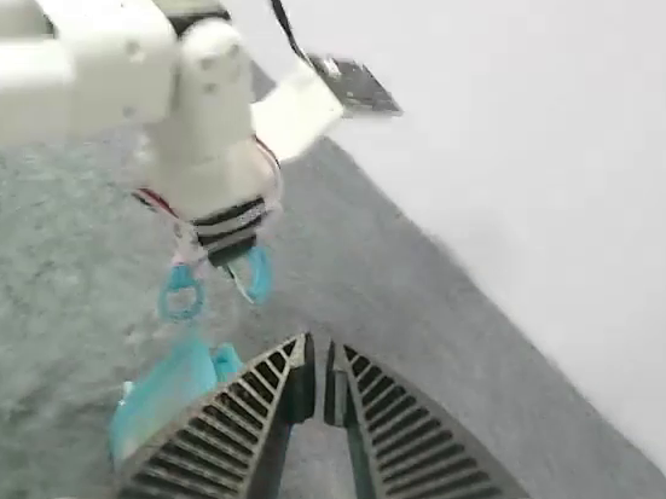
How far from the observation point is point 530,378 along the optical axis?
0.50m

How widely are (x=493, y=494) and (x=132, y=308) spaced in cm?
34.7

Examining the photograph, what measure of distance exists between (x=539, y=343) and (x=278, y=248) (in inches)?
11.01

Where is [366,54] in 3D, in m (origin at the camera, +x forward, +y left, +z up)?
(0.570, -0.036, 0.204)

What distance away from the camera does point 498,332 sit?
52.8 cm

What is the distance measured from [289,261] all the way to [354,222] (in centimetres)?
9.8

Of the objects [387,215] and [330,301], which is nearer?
[330,301]

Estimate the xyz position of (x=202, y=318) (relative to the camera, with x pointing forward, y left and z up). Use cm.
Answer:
(40.4, 9.5, -5.0)

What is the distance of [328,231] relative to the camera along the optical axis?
1.710 feet

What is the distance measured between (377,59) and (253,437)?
52.5cm

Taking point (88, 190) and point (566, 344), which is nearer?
point (88, 190)

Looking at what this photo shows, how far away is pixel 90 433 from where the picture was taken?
1.071 feet

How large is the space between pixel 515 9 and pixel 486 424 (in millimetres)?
353

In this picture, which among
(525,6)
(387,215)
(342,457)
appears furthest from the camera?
(387,215)

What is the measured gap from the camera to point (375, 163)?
609mm

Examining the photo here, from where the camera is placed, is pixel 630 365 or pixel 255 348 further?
pixel 630 365

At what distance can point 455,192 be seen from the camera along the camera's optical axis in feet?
1.84

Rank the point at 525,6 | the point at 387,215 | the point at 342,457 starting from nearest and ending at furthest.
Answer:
the point at 342,457, the point at 525,6, the point at 387,215

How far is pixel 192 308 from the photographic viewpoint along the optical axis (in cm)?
39.0

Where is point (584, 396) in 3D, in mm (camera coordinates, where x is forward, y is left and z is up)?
(518, -244, -143)

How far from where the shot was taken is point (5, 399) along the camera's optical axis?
0.32 meters

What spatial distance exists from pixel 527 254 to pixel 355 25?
293 mm

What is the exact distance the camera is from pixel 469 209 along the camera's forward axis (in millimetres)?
558
